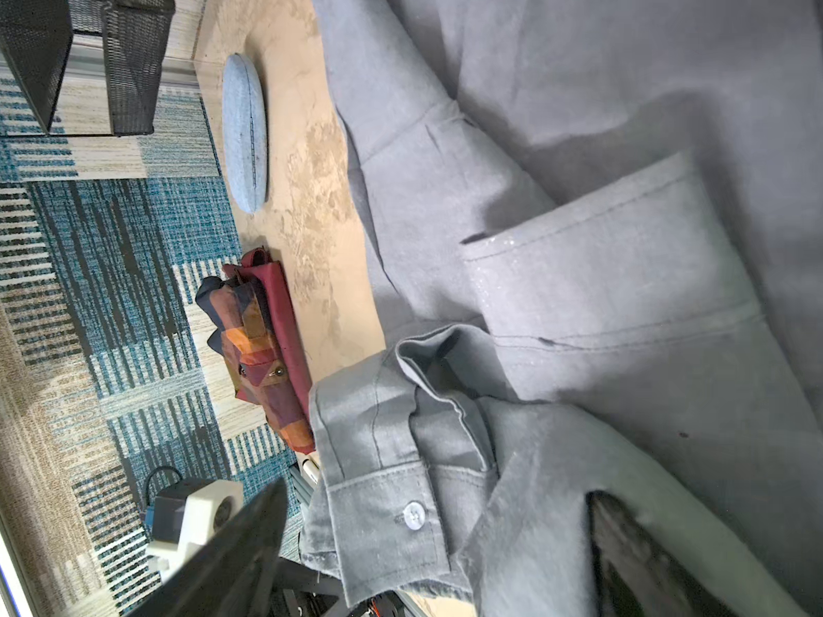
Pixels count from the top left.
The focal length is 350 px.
In the wrist cam, what up/down offset separates the end effector's pointing axis from the grey cloth at (618, 311)? Roughly is fine.
up 33 mm
left or right of the jaws: the grey cloth at (618, 311)
right
Does the TCP fall short of the grey cloth at (618, 311) after 85 mm along its heading? Write 1 for yes and 0 for no.
0
